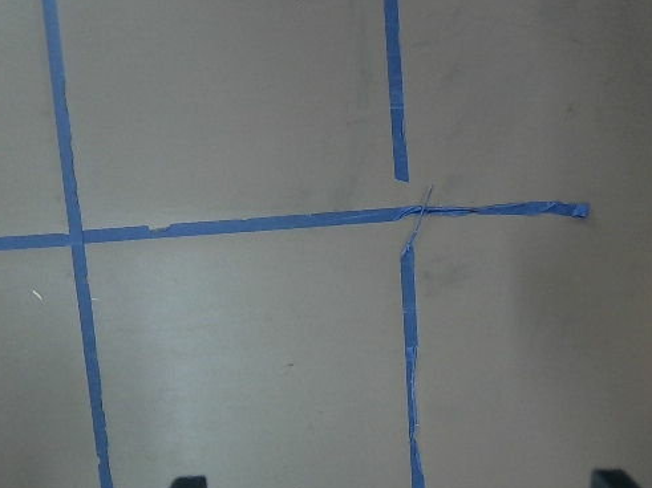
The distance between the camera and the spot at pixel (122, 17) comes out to 17.8 inches.
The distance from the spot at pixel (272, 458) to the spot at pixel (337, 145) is 9.9 inches.
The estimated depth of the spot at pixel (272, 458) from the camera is 19.1 inches.
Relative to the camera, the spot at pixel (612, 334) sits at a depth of 18.1 inches.
